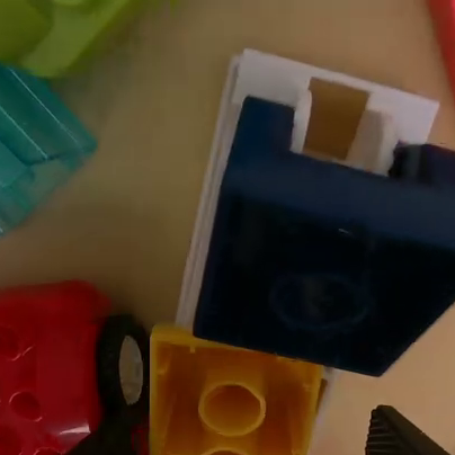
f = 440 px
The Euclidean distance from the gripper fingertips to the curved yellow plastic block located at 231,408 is 0.5 inches.
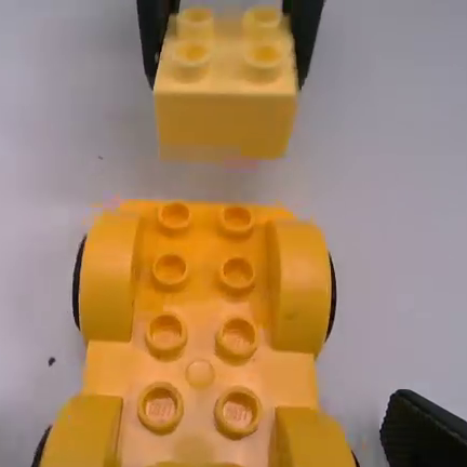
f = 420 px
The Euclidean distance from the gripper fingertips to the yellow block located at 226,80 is 3.1 inches.
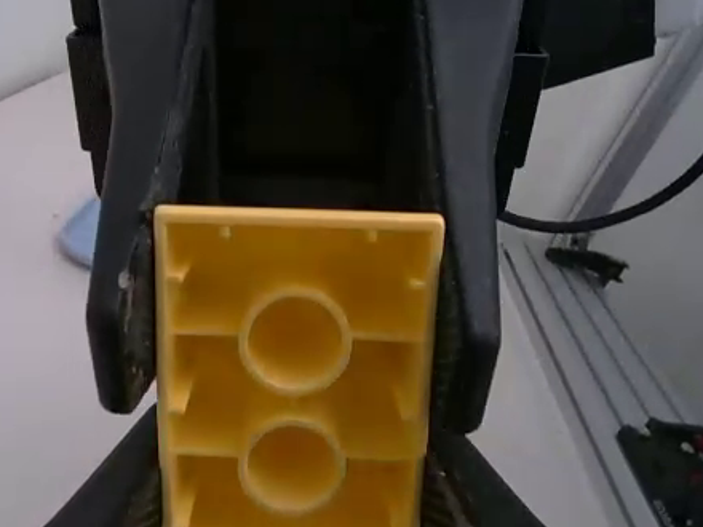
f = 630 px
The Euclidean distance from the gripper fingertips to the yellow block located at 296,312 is 1.3 inches.
